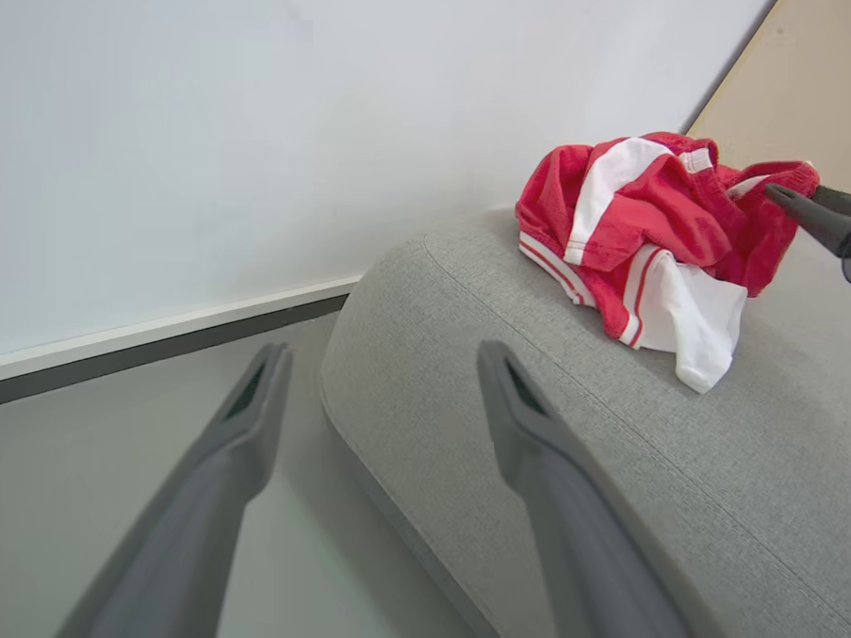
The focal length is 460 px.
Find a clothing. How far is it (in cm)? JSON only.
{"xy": [656, 231], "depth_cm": 35.6}
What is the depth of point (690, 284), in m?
0.374
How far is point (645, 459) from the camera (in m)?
0.309
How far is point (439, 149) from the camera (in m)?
0.739
